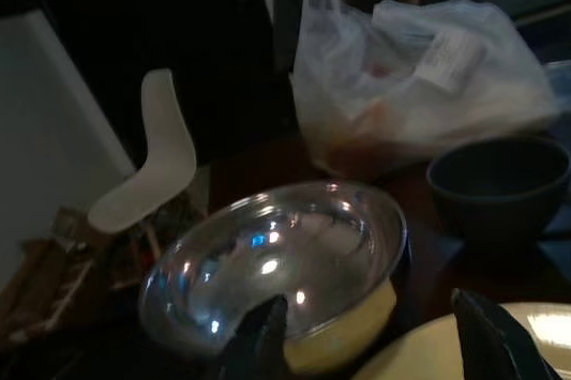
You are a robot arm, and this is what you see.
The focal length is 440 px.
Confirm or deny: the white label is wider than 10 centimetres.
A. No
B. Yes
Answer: A. No
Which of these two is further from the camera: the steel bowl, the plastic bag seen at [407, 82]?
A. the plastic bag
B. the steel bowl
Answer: A. the plastic bag
